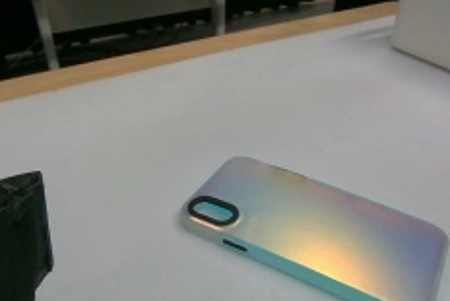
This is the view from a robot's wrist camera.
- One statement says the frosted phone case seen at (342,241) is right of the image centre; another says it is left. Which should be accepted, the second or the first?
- The first.
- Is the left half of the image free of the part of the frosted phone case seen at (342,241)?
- Yes.
